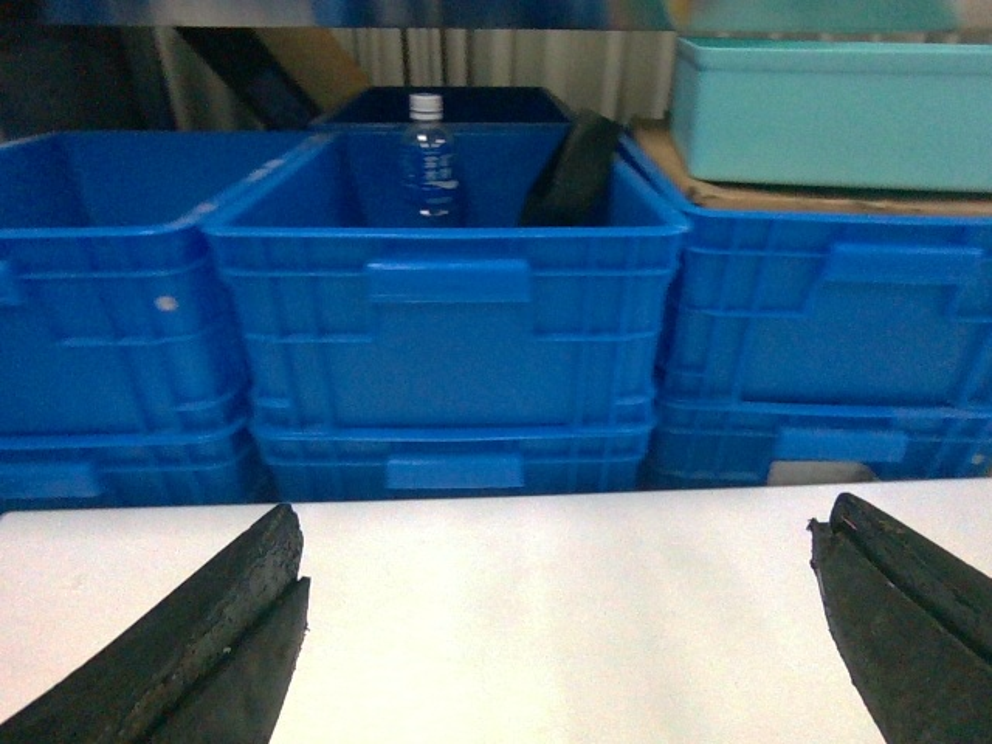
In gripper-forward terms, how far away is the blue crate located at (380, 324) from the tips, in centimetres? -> around 31.2 cm
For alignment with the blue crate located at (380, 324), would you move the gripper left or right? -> left
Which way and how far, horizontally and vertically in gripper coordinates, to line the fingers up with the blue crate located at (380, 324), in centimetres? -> left by 9.4 cm; down by 11.0 cm
